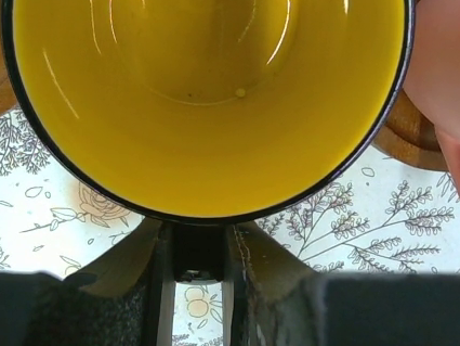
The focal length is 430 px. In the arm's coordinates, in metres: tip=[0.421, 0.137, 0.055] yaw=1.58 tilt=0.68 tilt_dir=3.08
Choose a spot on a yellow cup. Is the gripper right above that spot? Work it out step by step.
Yellow cup: at (209, 36)
Where the gripper would land: (199, 202)
Offset right in the image ≈ 0.004 m
Offset up in the image ≈ 0.057 m
Image right, in the arm's axes = (cos(yaw), sin(yaw)) = (cos(1.58), sin(1.58)) = (-0.009, 1.000)
Image up, in the arm's axes = (-sin(yaw), cos(yaw)) = (-1.000, -0.009)
Move = offset right × image right + offset up × image up = 0.004 × (-0.009, 1.000) + 0.057 × (-1.000, -0.009) = (-0.057, 0.003) m
New position = tip + move = (0.421, 0.137) + (-0.057, 0.003) = (0.364, 0.140) m
Distance to move = √((-0.057)² + 0.003²) = 0.057 m
Lined up (within 0.02 m)? 0.057 ≥ 0.02, so no
